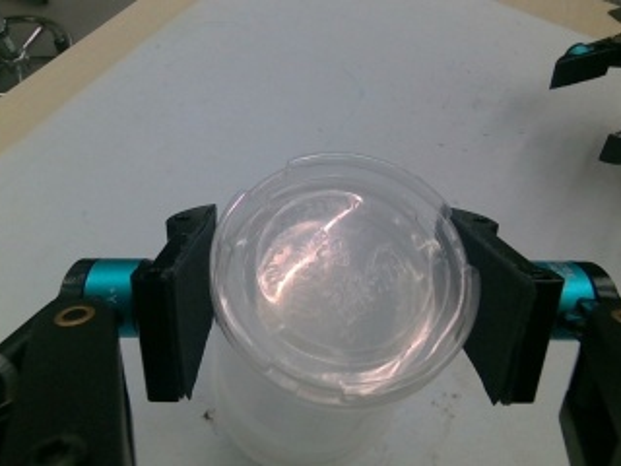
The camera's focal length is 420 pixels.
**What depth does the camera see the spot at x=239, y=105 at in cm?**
35.3 centimetres.

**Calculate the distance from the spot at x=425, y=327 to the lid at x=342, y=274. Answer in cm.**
2.0 centimetres.

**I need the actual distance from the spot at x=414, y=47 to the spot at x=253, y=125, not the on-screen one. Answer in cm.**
18.5 centimetres.

